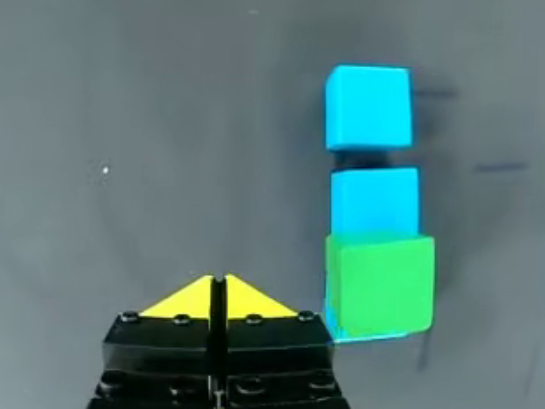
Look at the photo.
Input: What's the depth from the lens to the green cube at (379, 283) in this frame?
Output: 10.6 centimeters
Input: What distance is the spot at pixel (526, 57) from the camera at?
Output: 16.0 centimeters
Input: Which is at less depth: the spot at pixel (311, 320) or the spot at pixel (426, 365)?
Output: the spot at pixel (311, 320)
